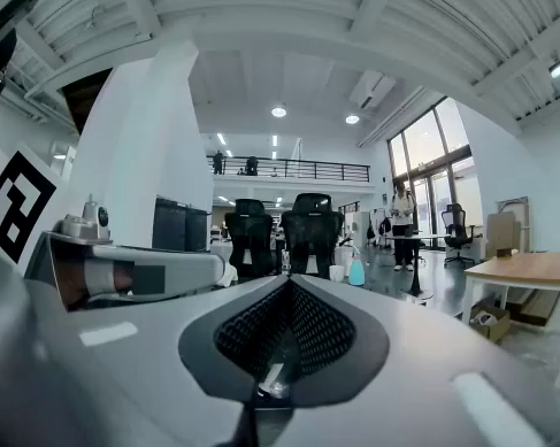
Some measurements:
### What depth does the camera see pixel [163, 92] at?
845 mm.

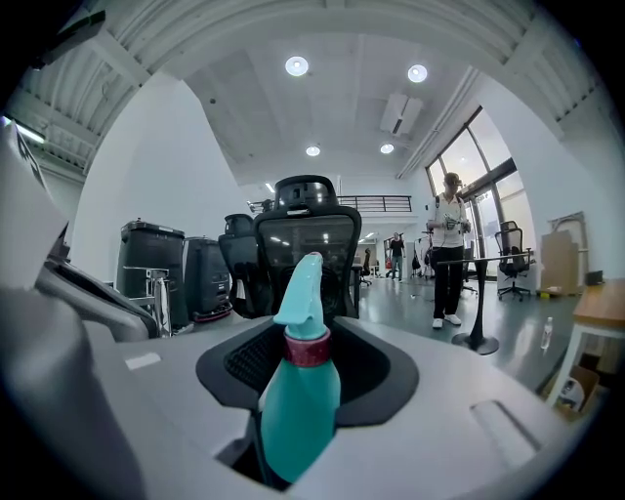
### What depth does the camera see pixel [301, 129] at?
4465 mm.

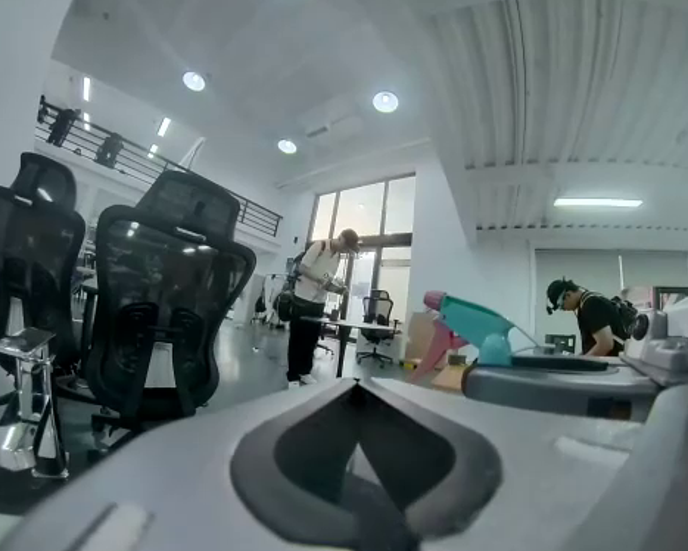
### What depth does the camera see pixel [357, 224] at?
5655 mm.

